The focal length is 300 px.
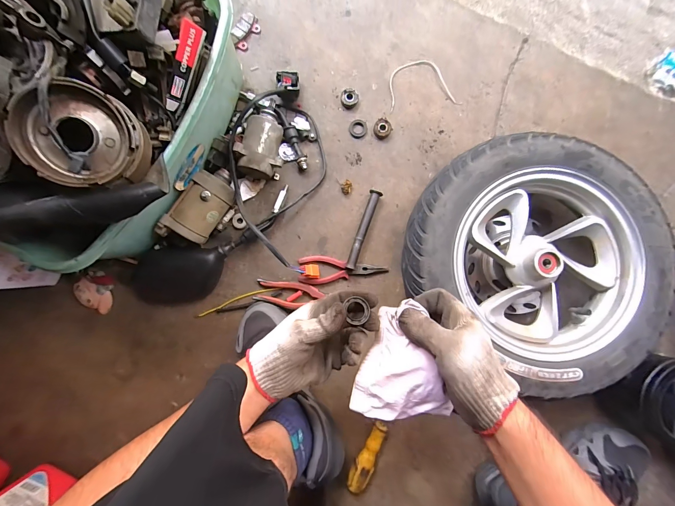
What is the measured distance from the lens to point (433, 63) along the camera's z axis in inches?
21.58

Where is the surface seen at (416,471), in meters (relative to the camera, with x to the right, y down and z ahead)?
(0.138, 0.379, 0.516)

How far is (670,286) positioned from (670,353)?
0.765 feet

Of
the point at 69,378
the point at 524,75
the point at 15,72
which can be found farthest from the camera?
the point at 524,75

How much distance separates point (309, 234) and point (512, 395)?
0.372 meters

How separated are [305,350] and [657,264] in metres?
0.513

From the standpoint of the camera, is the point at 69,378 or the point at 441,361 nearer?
the point at 441,361

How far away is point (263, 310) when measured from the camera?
1.577 feet

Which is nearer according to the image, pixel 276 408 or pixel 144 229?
pixel 276 408

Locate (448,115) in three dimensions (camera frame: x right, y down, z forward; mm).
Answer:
(205, -253, 546)

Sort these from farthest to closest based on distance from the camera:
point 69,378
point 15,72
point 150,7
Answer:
point 69,378, point 150,7, point 15,72

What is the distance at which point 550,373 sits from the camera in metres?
0.414

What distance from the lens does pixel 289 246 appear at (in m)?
0.525

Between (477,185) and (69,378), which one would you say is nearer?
(477,185)

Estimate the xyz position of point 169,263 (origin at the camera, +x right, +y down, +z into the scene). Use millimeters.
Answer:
(-282, 18, 498)

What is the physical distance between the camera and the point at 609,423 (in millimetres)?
521

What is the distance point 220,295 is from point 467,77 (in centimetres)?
60.2

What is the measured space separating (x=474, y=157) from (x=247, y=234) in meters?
0.375

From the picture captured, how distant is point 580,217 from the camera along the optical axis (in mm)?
472

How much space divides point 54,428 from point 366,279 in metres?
0.594

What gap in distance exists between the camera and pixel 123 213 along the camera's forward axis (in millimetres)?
353

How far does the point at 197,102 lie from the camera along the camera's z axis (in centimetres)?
37.5

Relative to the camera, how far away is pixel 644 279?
429 millimetres
